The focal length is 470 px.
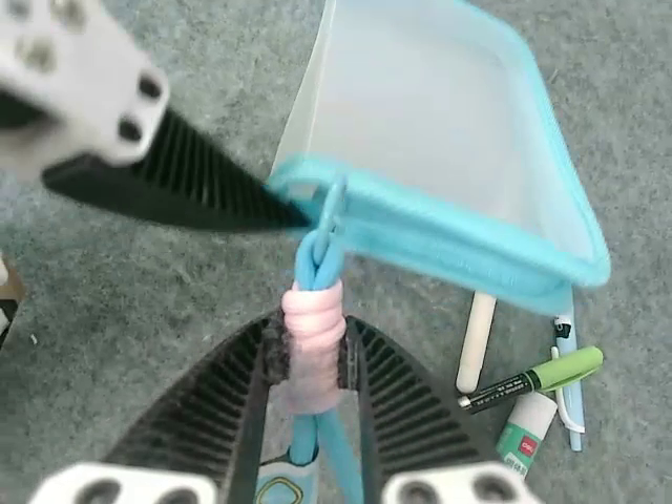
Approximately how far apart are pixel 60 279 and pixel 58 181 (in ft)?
0.54

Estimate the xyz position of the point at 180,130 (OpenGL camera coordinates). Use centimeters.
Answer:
(-3.9, 2.8, -11.1)

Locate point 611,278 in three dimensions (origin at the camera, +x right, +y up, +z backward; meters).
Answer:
(0.165, -0.017, -0.297)

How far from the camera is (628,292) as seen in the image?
0.30m

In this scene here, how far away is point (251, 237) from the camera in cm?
25.5

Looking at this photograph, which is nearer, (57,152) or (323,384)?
(57,152)

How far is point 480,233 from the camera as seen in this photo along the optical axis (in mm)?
166

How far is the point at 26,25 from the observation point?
0.238 feet

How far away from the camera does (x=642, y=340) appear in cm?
29.3

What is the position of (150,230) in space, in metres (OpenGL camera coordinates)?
(-0.101, 0.011, -0.247)

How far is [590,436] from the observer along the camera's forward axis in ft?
0.91

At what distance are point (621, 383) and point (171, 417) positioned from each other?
28.4cm

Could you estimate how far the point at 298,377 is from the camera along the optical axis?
0.417ft

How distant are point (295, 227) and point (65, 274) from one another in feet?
0.49

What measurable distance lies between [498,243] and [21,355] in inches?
8.82

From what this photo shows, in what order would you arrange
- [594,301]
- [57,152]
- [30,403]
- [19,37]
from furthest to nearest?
[594,301]
[30,403]
[57,152]
[19,37]

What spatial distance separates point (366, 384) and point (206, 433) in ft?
0.12

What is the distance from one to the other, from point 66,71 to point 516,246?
0.14m

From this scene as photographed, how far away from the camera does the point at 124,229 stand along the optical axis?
244mm

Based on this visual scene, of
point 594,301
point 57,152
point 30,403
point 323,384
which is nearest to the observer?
point 57,152

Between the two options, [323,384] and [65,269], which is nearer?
[323,384]

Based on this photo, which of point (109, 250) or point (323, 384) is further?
point (109, 250)

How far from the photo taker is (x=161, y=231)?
0.812 feet
